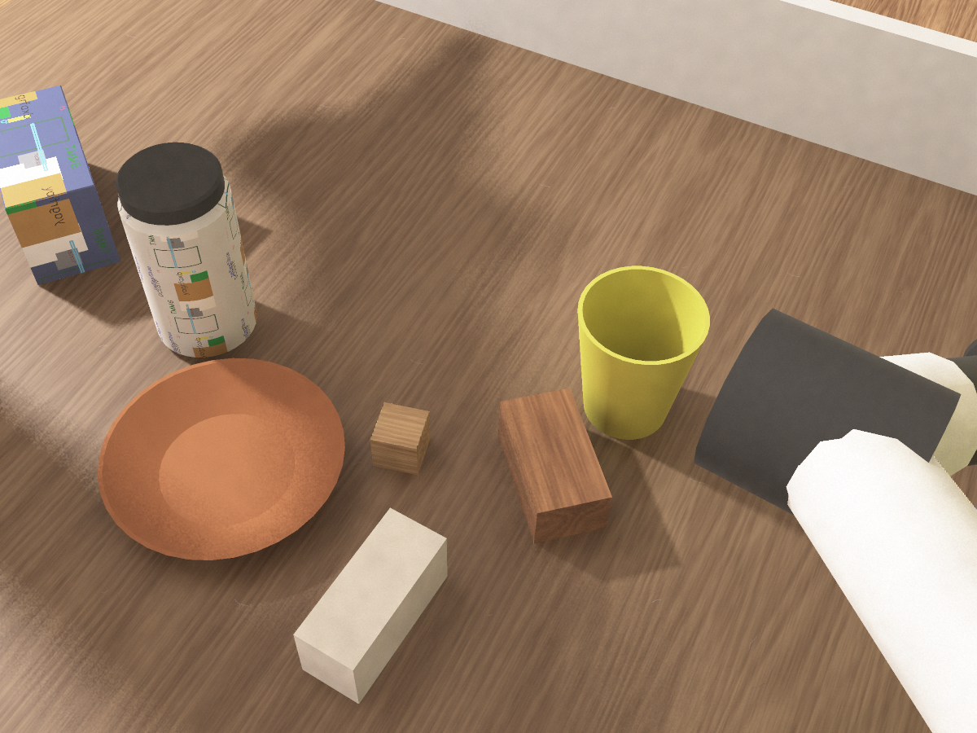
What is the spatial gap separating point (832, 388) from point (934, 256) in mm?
496

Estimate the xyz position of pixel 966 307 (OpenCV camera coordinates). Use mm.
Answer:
(371, -46, 851)

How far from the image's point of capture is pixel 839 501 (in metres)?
0.43

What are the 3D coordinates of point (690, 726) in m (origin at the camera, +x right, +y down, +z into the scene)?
(0.118, 0.209, 0.637)

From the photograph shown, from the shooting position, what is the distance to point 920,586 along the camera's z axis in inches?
15.59

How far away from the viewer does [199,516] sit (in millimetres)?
713

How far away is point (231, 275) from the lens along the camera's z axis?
753 millimetres

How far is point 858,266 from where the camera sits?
0.88 metres

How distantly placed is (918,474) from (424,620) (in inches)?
13.52

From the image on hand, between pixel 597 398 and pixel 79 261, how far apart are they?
414mm

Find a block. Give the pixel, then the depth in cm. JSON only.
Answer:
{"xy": [400, 438], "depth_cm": 72.1}

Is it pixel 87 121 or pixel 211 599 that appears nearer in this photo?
pixel 211 599

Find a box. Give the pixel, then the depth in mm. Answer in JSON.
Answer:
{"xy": [50, 188], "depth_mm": 793}

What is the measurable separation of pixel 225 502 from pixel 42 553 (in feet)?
0.39

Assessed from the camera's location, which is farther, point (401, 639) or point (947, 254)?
point (947, 254)

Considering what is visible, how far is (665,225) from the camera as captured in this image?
0.90 m

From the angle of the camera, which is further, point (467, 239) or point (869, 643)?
point (467, 239)

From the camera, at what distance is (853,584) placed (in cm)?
42.3

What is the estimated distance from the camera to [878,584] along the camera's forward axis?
16.11 inches
